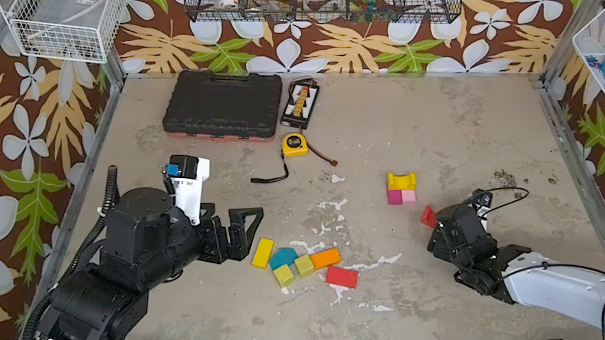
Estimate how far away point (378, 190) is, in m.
1.01
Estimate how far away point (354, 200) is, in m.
0.99
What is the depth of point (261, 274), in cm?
88.7
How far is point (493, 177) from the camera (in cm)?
103.0
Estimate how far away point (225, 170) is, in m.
1.04
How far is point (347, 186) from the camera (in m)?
1.01
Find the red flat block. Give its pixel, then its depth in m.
(334, 276), 0.888 m
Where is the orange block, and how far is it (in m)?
(331, 256), 0.906 m
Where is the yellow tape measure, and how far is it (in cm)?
(296, 145), 105.5 cm
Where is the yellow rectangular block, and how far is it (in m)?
(265, 251), 0.906 m
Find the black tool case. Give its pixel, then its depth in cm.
(219, 111), 110.1 cm
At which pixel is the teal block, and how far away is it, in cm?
(283, 256), 88.2 cm
